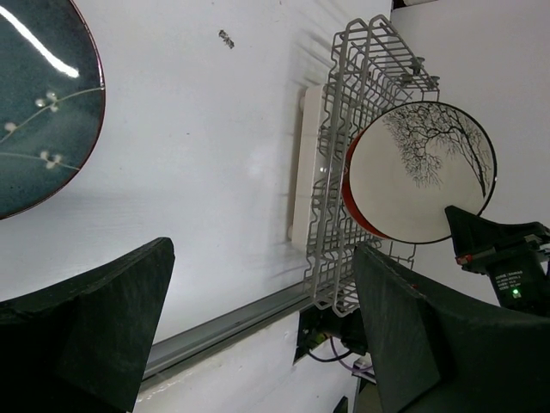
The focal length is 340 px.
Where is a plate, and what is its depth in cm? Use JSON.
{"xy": [423, 159], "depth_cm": 51.9}
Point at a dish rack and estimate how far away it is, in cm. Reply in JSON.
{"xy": [376, 75], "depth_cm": 71.7}
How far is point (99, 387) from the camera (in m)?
0.089
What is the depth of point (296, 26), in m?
0.544
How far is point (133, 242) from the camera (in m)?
0.370
